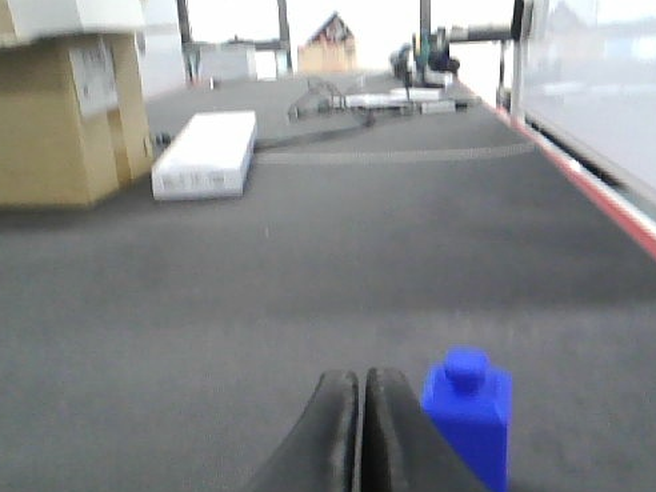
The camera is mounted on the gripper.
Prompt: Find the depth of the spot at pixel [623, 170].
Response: about 95.2 cm

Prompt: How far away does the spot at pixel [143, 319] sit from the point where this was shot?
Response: about 64.2 cm

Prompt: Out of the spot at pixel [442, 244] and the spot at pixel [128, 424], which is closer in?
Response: the spot at pixel [128, 424]

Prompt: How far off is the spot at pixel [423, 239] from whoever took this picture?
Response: about 82.5 cm

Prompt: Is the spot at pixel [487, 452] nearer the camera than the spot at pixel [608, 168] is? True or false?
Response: true

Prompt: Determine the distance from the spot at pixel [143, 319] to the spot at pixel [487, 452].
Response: about 40.1 cm

